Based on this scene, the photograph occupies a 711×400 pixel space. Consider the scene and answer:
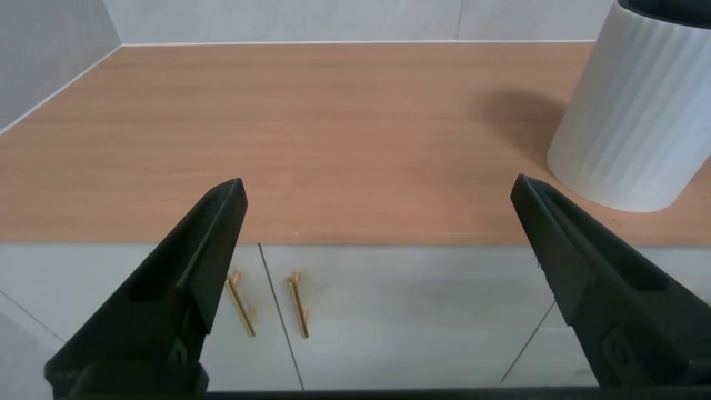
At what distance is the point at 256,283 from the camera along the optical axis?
45.9 cm

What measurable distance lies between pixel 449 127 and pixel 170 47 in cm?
67.4

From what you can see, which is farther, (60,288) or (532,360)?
(532,360)

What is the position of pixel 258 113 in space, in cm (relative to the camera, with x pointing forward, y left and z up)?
(59.4, 15.7, 15.2)

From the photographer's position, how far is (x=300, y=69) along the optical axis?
0.71m

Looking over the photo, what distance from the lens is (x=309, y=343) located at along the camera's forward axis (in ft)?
2.03

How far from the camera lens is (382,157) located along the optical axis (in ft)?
1.65

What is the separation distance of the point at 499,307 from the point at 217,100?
22.55 inches

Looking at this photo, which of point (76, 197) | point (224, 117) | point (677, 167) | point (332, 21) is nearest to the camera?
point (677, 167)

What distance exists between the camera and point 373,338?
601 mm

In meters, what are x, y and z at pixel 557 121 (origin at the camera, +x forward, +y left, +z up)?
(0.564, -0.326, 0.134)

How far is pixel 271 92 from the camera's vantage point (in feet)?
2.12

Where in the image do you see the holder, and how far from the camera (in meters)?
[638,111], 0.336 meters

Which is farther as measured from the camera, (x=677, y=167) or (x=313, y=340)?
(x=313, y=340)

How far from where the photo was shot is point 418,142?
1.732ft

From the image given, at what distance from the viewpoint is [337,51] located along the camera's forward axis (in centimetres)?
78.3

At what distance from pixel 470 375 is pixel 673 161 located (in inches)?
23.40

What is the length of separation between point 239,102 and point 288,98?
3.34 inches
